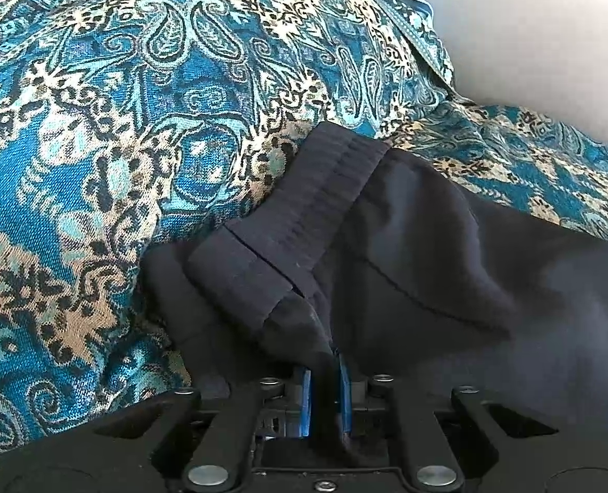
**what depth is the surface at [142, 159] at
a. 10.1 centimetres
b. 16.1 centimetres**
b.

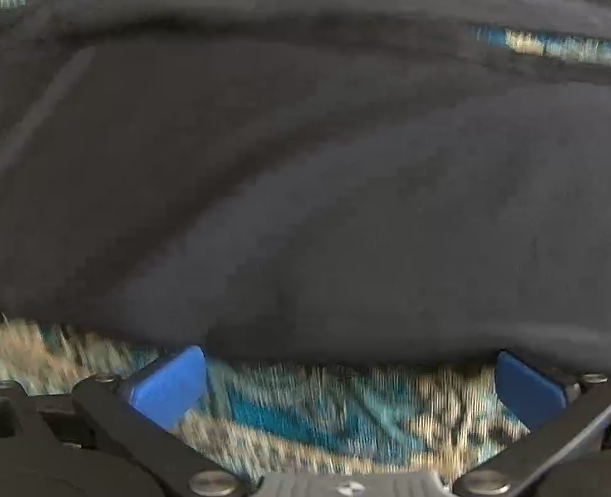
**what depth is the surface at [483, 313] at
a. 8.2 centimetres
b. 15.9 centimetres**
b.

